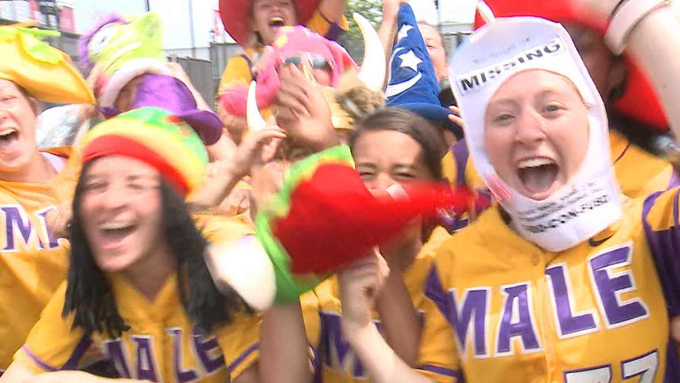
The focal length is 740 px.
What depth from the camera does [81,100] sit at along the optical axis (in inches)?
108

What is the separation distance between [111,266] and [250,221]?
468 mm

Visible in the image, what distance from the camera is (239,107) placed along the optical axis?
9.34 ft

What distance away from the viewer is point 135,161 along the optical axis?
191 centimetres

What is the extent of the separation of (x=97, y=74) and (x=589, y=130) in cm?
220

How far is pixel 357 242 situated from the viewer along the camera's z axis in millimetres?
1356

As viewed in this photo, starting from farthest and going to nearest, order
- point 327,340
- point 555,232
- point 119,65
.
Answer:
point 119,65 → point 327,340 → point 555,232

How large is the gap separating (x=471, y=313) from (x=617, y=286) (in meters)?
0.30

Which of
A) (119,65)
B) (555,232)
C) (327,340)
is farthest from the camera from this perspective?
(119,65)

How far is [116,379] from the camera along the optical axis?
188 cm

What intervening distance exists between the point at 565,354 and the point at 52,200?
6.08ft

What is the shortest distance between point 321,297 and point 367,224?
63cm

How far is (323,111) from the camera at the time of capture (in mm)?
1616

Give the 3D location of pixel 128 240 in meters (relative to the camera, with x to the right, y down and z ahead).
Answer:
(-0.53, 0.12, 1.85)

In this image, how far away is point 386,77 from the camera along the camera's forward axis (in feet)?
9.05

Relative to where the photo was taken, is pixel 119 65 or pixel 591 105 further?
pixel 119 65

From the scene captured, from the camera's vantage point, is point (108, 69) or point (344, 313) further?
point (108, 69)

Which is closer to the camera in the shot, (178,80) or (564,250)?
(564,250)

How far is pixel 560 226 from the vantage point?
1.49 metres

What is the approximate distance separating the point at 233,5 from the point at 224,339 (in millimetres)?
1784

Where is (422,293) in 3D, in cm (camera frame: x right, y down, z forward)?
(20, 25, 185)

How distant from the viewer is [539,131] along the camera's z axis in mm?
1486

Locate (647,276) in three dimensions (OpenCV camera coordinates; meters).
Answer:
(0.62, 0.17, 1.50)
